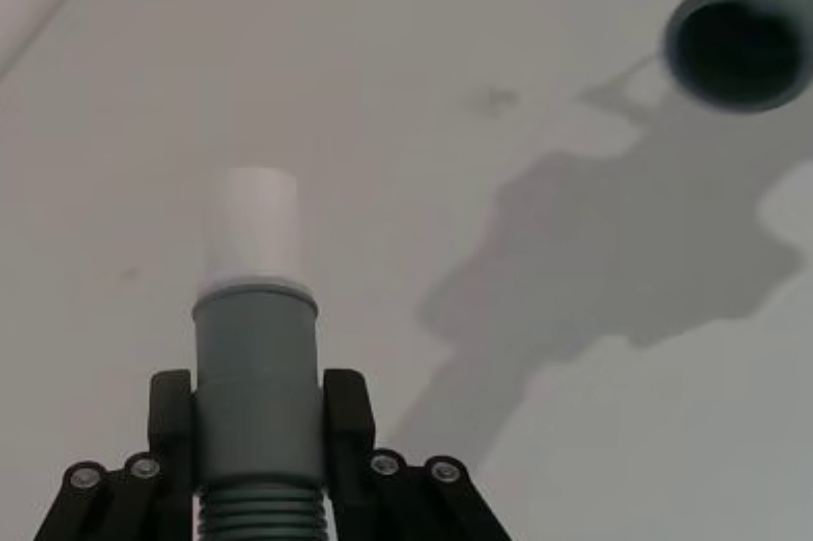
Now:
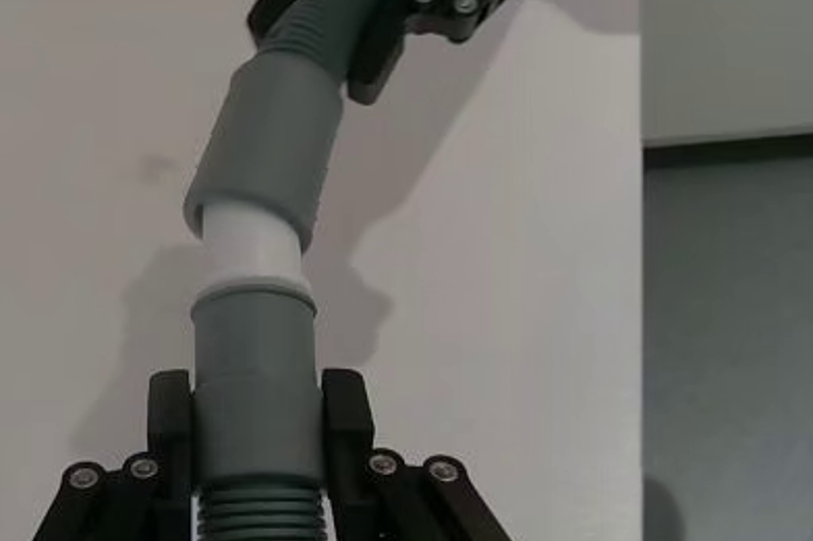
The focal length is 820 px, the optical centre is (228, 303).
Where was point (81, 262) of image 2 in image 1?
[403, 190]
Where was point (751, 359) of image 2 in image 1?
out of view
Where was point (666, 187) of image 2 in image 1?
out of view
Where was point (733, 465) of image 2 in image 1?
out of view
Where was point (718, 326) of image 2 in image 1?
out of view
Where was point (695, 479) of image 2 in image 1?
out of view
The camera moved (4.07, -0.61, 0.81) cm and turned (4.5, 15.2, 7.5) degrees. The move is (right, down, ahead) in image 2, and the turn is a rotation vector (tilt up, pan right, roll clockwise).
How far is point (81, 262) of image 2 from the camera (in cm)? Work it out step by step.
In image 1: (403, 190)
Lens distortion: small
Without the rotation = (403, 190) rotated by (-4.5, -15.2, -7.5) degrees = (171, 250)
Parallax in x = 171 - 81 = 90 px
Pixels from centre = 171 - 228 = -57 px
Depth = (focal length * move right - pixels from centre * move ahead) / parallax = (820 * 4.07 - (-57) * 0.81) / 90 = (3337.4 - (-46.17)) / 90 = 3383.57 / 90 = 37.6 cm
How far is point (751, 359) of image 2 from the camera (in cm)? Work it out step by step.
In image 1: out of view, so can't triangulate
Estimated depth ≈ 114.0 cm
